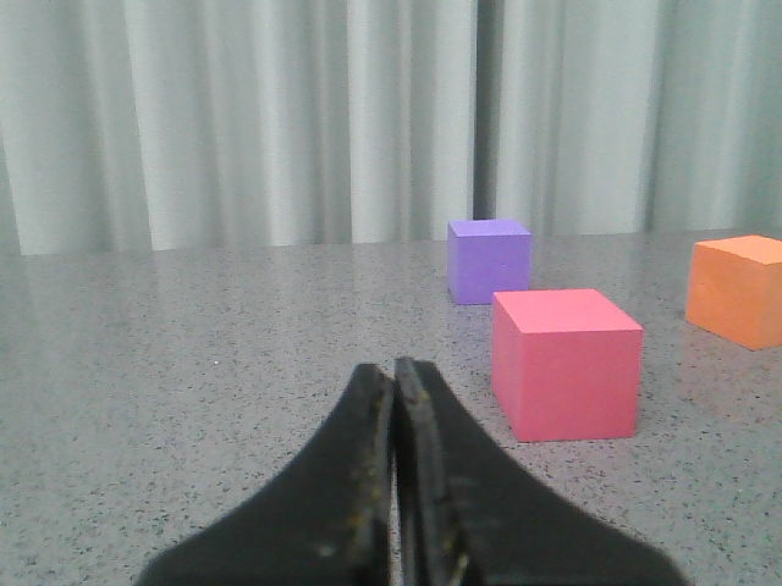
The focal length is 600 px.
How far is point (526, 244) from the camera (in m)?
0.49
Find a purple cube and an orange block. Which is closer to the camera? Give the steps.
Purple cube: at (490, 250), depth ≈ 49.5 cm
Orange block: at (734, 299), depth ≈ 42.1 cm
Depths: 42.1 < 49.5
Closer: orange block
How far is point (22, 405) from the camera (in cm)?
35.5
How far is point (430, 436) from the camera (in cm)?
8.4
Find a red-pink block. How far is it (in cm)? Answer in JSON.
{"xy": [566, 347], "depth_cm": 29.4}
